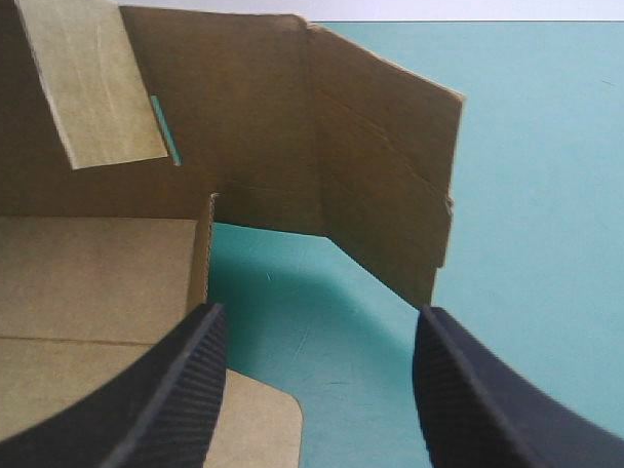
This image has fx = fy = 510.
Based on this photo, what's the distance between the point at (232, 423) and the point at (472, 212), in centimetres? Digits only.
25.3
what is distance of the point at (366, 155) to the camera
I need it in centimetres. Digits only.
26.4
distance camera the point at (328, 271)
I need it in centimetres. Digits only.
40.9
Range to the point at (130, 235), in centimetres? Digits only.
38.8
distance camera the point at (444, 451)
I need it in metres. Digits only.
0.101
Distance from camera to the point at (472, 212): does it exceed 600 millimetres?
no
